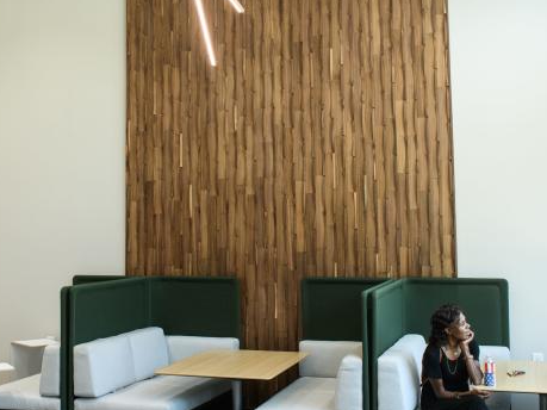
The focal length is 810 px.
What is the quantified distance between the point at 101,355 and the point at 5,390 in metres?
0.86

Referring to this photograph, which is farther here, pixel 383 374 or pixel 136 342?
pixel 136 342

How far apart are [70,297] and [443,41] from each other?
11.8ft

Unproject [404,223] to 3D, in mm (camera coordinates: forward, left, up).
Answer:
(6760, -1072, -146)

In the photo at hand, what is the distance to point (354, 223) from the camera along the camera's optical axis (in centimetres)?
687

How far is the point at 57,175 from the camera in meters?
7.71

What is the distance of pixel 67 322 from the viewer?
593 centimetres

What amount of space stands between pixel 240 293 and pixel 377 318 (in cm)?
189

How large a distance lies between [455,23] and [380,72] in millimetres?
723

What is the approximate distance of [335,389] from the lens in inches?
245

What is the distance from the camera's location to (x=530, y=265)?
6529 millimetres

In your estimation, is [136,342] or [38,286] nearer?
[136,342]

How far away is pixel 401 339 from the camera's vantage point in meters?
6.32

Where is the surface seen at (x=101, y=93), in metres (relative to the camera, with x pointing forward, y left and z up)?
(7.58, 1.63, 1.06)

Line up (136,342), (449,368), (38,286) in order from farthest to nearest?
1. (38,286)
2. (136,342)
3. (449,368)

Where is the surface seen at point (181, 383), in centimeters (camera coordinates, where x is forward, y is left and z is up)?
(631, 71, -136)

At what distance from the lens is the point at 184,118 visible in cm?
732

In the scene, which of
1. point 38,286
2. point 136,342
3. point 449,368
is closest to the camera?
point 449,368

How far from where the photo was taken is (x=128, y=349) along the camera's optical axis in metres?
6.40

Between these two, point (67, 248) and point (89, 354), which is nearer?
point (89, 354)

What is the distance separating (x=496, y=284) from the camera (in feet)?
21.3

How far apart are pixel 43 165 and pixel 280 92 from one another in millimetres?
2477

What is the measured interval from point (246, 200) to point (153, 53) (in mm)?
1657
